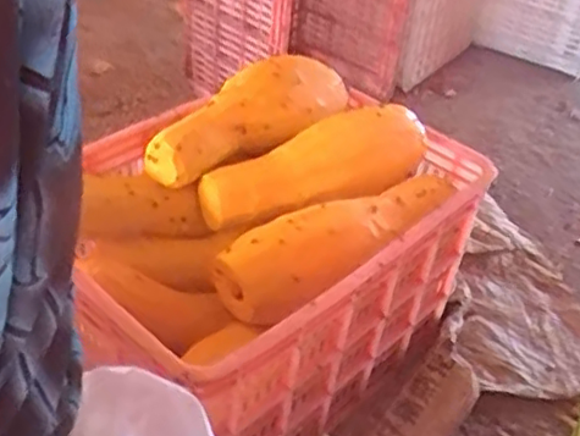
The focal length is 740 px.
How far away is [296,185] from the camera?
0.863 meters

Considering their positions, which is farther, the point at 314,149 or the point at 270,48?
the point at 270,48

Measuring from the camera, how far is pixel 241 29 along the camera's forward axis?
4.280 ft

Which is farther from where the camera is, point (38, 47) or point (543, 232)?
point (543, 232)

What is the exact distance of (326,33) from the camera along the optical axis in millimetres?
1565

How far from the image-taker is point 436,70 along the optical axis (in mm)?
1599

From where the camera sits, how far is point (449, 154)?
0.932m

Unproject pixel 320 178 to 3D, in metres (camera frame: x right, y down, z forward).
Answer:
(0.035, -0.045, 0.861)

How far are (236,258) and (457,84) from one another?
0.952 m

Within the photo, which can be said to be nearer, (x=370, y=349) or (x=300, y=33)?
(x=370, y=349)

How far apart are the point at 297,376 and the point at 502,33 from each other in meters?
1.258

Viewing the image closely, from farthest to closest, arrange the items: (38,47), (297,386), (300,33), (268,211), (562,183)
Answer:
(300,33)
(562,183)
(268,211)
(297,386)
(38,47)

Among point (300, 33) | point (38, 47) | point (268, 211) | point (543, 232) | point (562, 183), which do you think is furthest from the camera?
point (300, 33)

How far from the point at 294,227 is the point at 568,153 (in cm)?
83.2

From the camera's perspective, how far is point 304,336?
0.717m

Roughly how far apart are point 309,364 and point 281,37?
2.101ft

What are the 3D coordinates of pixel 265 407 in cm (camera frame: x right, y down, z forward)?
(-2.5, 19.6, 75.5)

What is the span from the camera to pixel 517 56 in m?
1.737

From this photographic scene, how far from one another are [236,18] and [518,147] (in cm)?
61.1

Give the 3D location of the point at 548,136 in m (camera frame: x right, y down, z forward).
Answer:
(0.513, -0.161, 1.484)

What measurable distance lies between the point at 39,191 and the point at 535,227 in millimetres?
1142

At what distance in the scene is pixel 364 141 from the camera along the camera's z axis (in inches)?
34.72

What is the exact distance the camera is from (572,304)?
113.8 cm
